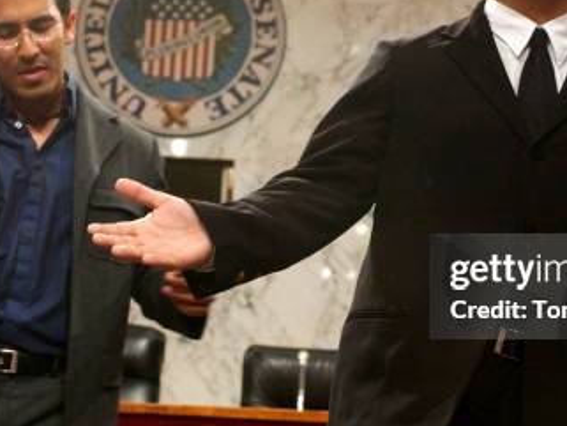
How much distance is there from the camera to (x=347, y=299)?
5860 mm

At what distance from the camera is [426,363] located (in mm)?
1649

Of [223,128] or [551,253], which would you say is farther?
[223,128]

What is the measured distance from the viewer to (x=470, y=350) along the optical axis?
1640 millimetres

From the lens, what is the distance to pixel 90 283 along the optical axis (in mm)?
2341

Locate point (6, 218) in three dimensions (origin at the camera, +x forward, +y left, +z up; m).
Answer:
(2.39, 0.56, -0.01)

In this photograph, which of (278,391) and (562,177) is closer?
(562,177)

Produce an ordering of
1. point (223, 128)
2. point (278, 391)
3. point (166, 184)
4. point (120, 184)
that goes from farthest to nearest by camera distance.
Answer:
point (223, 128)
point (278, 391)
point (166, 184)
point (120, 184)

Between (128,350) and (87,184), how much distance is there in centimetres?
219

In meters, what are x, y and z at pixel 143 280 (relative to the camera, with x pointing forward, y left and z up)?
(2.46, 0.29, -0.14)

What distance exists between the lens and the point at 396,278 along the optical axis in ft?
5.61

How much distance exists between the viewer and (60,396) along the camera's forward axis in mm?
2278

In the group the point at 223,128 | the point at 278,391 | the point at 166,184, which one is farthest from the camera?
the point at 223,128

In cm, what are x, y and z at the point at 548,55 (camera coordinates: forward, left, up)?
(182, -42, 25)

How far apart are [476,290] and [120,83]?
182 inches

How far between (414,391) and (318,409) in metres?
2.73

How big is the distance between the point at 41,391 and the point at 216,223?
0.82 metres

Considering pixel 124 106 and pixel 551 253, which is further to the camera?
pixel 124 106

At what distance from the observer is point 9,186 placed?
7.94 feet

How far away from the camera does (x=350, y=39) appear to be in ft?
19.7

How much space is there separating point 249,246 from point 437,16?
4.52 m

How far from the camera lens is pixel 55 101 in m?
2.54

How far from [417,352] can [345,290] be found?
166 inches
